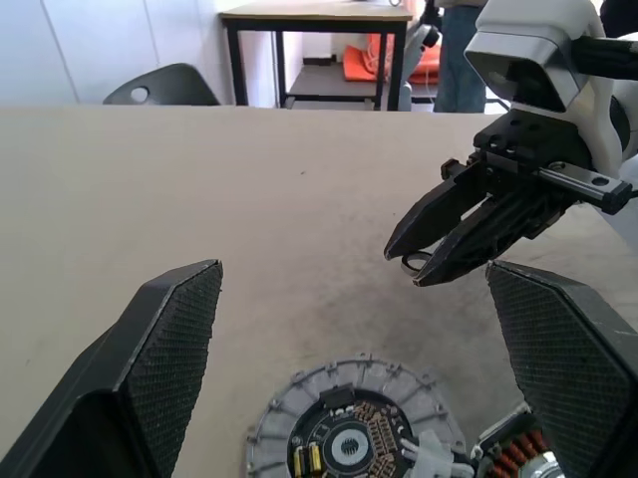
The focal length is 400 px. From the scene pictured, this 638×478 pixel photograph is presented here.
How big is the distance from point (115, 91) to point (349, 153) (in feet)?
2.10

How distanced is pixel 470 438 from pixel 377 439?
4.9 centimetres

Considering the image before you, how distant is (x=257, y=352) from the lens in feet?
0.72

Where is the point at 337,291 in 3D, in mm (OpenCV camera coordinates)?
(11, 32, 259)

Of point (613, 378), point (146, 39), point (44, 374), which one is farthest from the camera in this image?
point (146, 39)

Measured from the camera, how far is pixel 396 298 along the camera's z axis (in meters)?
0.25

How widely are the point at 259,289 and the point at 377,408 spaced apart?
12.0 cm

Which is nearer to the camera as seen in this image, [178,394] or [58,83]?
[178,394]

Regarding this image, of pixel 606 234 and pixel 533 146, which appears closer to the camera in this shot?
pixel 533 146

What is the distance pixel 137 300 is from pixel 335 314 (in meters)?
0.18

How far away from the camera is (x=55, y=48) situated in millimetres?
733

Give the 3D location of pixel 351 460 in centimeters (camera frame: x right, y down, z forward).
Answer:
(1.2, 8.6, 15.4)

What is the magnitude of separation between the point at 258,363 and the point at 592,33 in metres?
0.21

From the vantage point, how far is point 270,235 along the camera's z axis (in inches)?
12.27

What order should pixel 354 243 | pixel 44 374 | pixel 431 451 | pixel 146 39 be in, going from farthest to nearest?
1. pixel 146 39
2. pixel 354 243
3. pixel 44 374
4. pixel 431 451

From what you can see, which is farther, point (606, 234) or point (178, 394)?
point (606, 234)

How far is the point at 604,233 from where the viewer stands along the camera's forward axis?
0.31 meters

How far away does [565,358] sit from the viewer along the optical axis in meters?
0.07

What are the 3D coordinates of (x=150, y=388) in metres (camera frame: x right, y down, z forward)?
(-0.029, 0.025, 0.065)

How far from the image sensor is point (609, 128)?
0.576 feet

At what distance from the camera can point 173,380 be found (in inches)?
2.89

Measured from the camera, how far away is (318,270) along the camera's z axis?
0.908 ft

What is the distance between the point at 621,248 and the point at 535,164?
18.1cm
